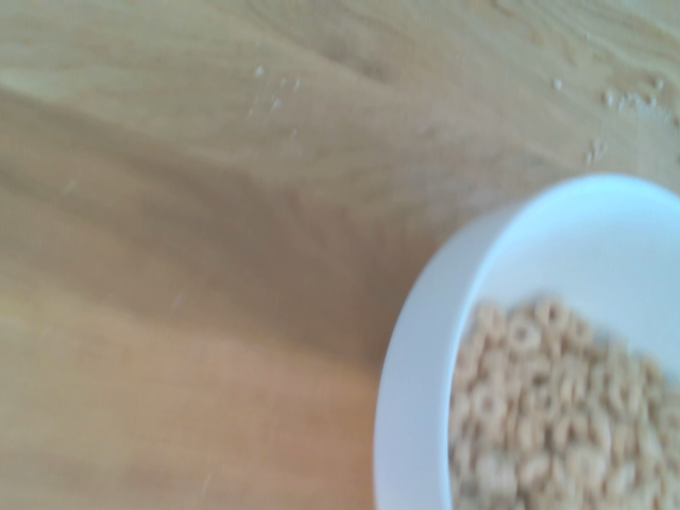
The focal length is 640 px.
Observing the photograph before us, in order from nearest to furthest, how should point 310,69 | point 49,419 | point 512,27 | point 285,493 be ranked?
point 49,419 → point 285,493 → point 310,69 → point 512,27

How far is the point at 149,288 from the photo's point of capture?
0.579ft

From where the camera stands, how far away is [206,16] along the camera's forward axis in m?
0.203

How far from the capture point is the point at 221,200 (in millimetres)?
192

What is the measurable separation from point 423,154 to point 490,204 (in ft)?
0.111

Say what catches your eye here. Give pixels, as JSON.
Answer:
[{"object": "white bowl", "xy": [510, 351]}]

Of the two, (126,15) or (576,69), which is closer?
(126,15)

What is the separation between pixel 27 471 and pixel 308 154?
0.392 ft

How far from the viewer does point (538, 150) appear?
10.45 inches

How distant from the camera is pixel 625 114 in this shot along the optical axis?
0.299m

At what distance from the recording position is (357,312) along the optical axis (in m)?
0.207

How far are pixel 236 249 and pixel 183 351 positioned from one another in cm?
3.4

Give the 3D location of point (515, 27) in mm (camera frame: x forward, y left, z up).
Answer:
(274, -73, 94)

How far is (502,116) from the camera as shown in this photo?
0.259 metres

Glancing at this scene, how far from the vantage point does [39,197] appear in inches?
6.62

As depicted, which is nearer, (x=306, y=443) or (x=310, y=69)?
(x=306, y=443)

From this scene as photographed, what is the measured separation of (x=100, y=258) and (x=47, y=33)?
0.064 meters

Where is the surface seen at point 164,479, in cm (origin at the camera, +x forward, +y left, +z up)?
(16.8, 4.6, -6.0)
